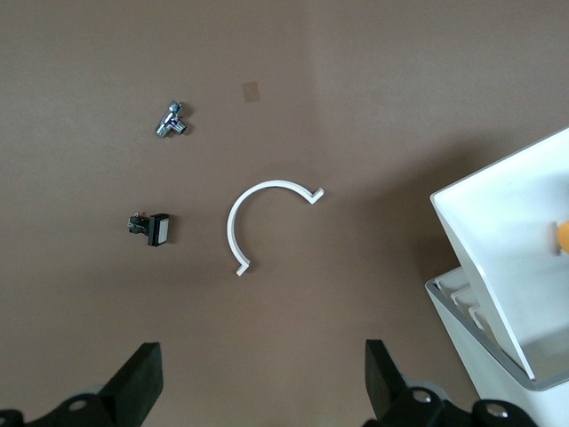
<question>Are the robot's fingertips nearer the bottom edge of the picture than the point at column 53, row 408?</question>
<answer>no</answer>
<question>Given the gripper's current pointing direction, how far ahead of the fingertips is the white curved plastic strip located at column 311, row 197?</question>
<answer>39.8 centimeters</answer>
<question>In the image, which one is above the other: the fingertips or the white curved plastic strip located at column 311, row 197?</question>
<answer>the white curved plastic strip located at column 311, row 197</answer>
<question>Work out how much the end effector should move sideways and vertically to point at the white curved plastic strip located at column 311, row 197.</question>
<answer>right by 4.9 centimeters; up by 5.9 centimeters</answer>
